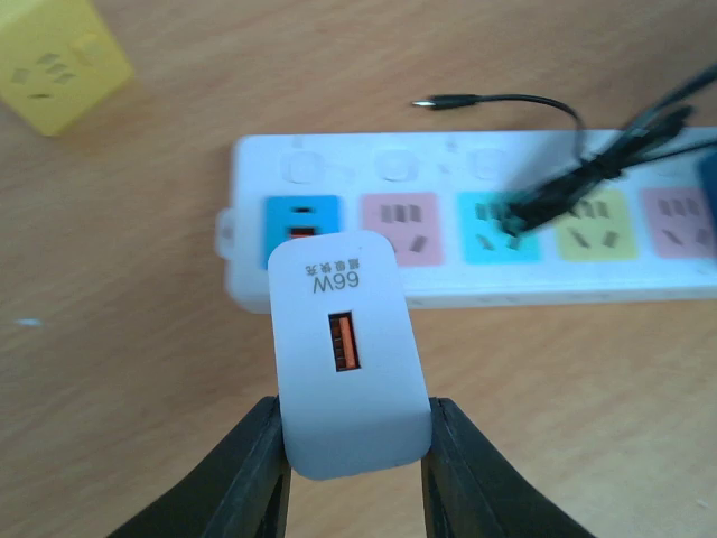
1. depth relative to the camera, the pink outlet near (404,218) vs the white adapter plug: farther or closer?
farther
2. Determine whether the pink outlet is down or up from the white adapter plug in the image.
up
3. is the white adapter plug too wide for a gripper opening of 7 cm? Yes or no?
no
